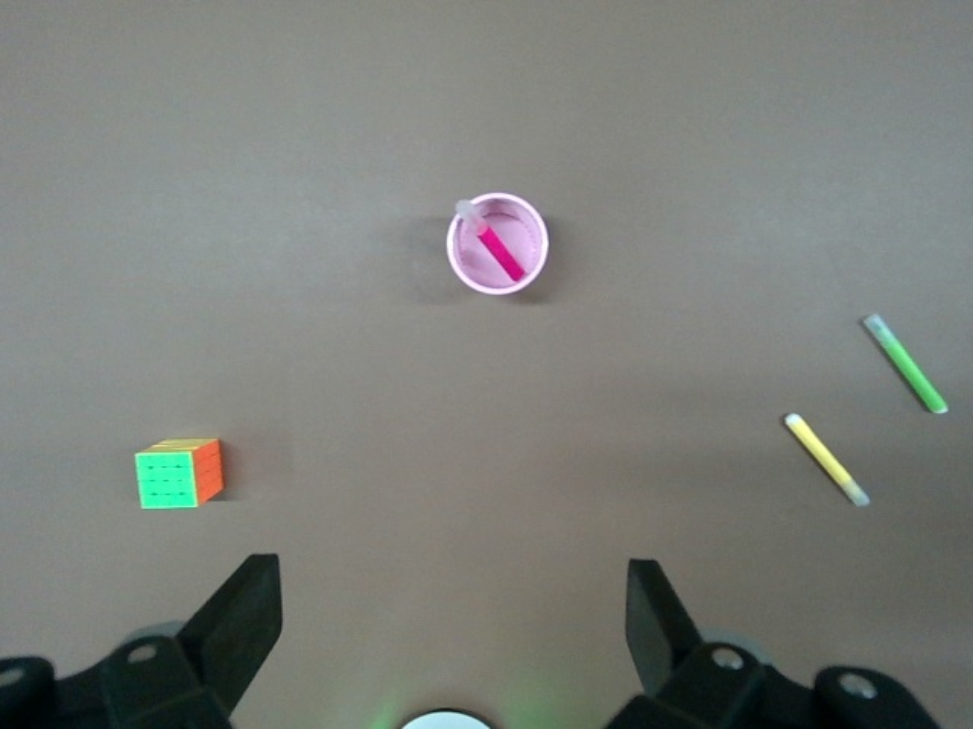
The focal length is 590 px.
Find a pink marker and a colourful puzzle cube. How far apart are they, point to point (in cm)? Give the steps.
Pink marker: pixel (464, 208), depth: about 51.8 cm
Colourful puzzle cube: pixel (177, 471), depth: about 60.3 cm
Difference across the image: about 38.8 cm
Depth difference = 60.3 - 51.8 = 8.5 cm
Total distance = sqrt(difference across the image^2 + depth difference^2) = sqrt(38.8^2 + 8.5^2) = 39.7 cm
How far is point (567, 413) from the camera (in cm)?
64.7
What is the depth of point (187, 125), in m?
0.61
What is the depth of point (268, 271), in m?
0.63
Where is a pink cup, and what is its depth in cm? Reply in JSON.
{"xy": [502, 208], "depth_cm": 57.5}
